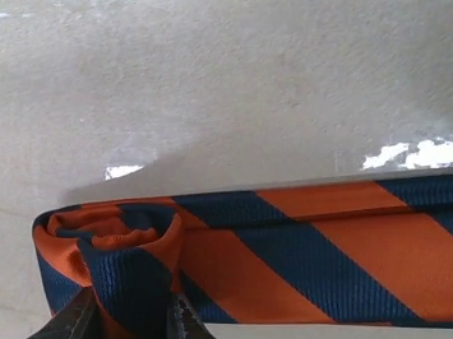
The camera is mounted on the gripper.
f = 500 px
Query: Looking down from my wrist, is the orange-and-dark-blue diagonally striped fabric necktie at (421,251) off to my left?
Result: No.
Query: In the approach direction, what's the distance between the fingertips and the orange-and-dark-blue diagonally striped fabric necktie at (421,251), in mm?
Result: Looks like 5 millimetres.
